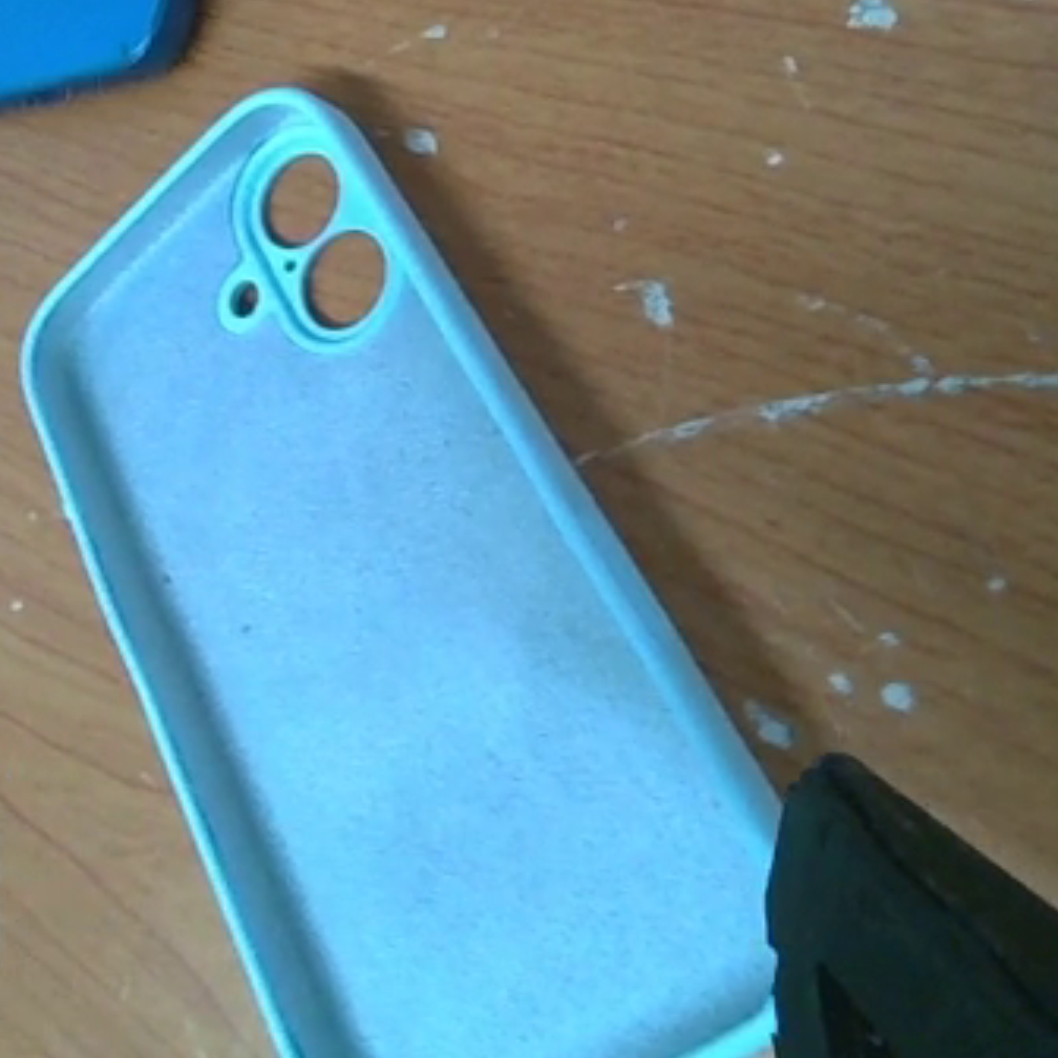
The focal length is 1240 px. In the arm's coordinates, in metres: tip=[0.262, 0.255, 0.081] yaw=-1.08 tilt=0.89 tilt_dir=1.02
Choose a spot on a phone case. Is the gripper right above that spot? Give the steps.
Phone case: pixel (473, 795)
Spot straight below the gripper: (677, 752)
Error right in the picture: about -0.030 m
Error up in the picture: about -0.007 m
Picture right, in the arm's axes = (cos(yaw), sin(yaw)) = (cos(-1.08), sin(-1.08)) = (0.471, -0.882)
Picture up, in the arm's axes = (-sin(yaw), cos(yaw)) = (0.882, 0.471)
Move = error right * picture right + error up * picture up = -0.030 * (0.471, -0.882) + (-0.007) * (0.882, 0.471) = (-0.020, 0.023) m
Goal = tip + move = (0.262, 0.255) + (-0.020, 0.023) = (0.242, 0.278) m
Distance to move = sqrt((-0.020)^2 + 0.023^2) = 0.030 m
Lined up (within 0.02 m)? 0.030 >= 0.02, so no
